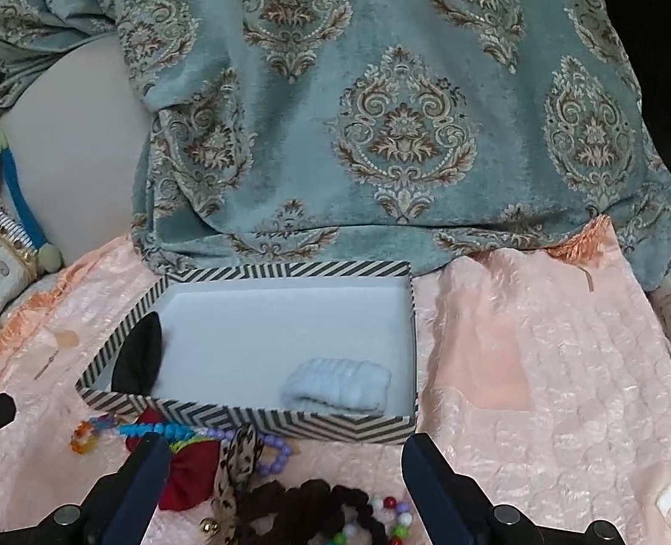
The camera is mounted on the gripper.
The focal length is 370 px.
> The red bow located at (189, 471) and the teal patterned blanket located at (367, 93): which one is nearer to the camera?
the red bow
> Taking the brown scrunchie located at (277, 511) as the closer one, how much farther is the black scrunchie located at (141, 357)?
5.5 inches
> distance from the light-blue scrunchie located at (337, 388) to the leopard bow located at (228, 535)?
5.4 inches
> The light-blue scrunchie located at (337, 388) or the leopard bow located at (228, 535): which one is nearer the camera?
the leopard bow
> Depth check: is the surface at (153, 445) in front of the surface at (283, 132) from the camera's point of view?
yes
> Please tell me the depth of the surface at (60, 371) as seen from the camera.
15.1 inches
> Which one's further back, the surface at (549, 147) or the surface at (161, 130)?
the surface at (161, 130)
